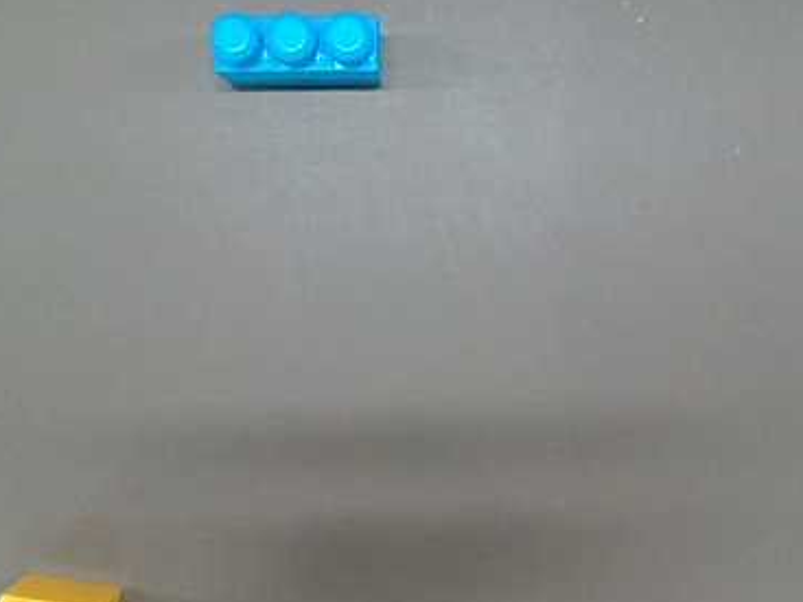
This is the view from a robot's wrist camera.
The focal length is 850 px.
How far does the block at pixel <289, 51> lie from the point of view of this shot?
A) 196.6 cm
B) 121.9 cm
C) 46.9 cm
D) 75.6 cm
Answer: C
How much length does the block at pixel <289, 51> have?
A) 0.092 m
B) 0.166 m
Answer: A
